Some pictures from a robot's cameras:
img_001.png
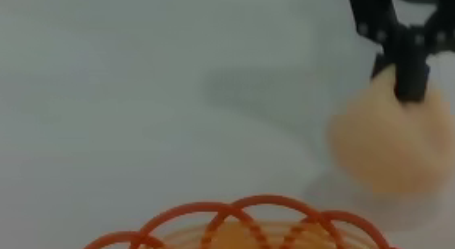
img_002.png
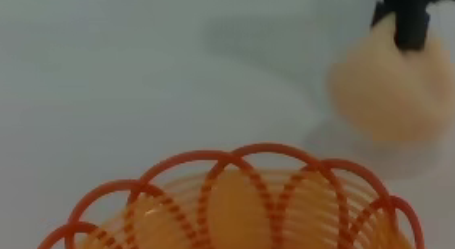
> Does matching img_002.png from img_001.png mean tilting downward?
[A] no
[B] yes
B
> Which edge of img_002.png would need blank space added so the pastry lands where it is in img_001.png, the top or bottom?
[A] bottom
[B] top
B
